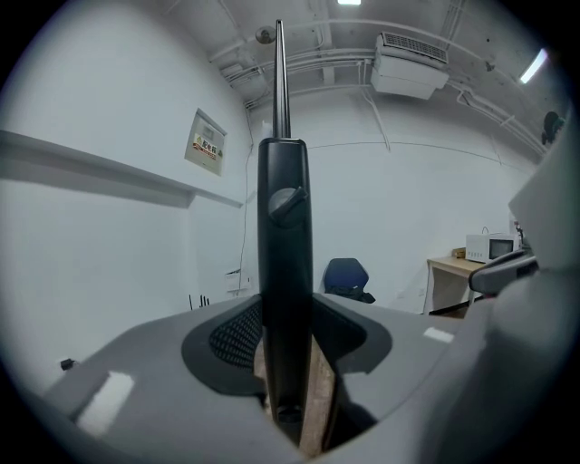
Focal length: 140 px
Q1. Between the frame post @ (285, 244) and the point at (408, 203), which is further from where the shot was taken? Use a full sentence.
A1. Between the frame post @ (285, 244) and the point at (408, 203), the one that lies farther from the camera is the point at (408, 203).

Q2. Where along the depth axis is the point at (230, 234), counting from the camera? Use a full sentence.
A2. Measured from the camera, the point at (230, 234) is 146.1 centimetres away.

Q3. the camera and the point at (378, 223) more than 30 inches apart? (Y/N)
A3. Y

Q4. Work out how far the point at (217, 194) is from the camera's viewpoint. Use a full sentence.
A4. The range from the camera to the point at (217, 194) is 120.2 centimetres.

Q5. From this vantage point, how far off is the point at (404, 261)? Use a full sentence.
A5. The point at (404, 261) appears at a camera distance of 125.2 centimetres.

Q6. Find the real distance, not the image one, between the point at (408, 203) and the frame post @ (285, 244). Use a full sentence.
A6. A straight line from the point at (408, 203) to the frame post @ (285, 244) would be 182.2 centimetres long.

